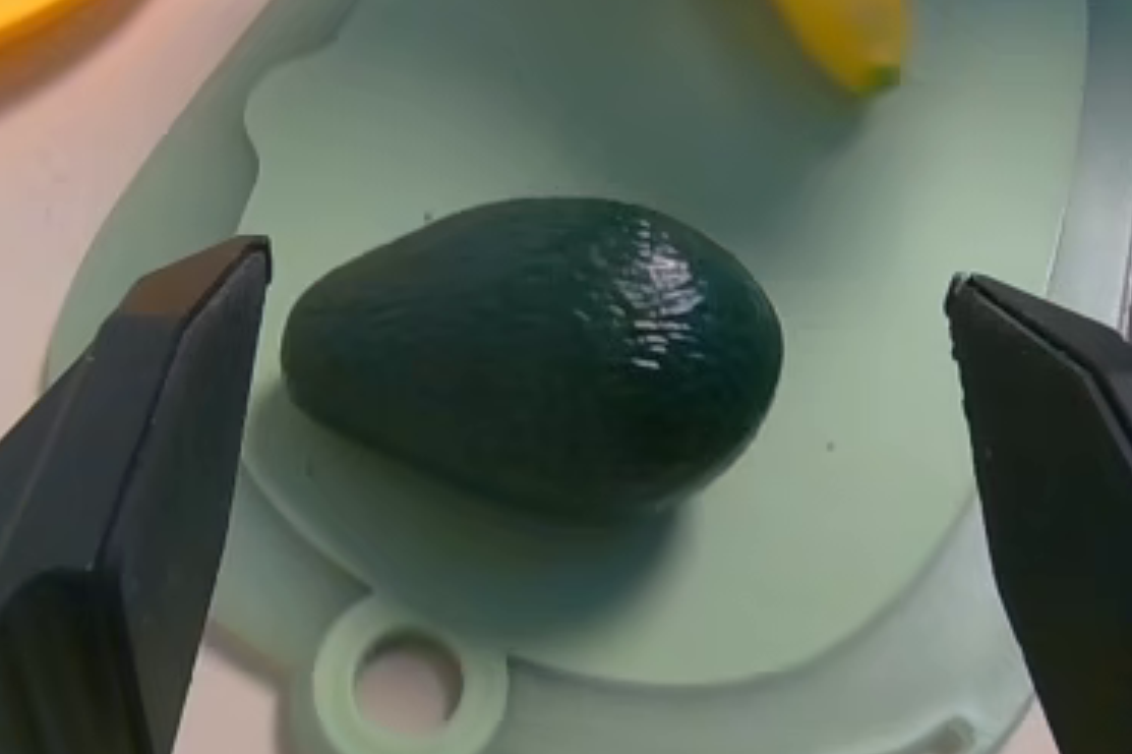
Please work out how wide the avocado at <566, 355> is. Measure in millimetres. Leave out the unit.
52
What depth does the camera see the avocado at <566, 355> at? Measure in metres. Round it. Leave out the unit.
0.19
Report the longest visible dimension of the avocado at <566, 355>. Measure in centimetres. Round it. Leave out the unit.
8
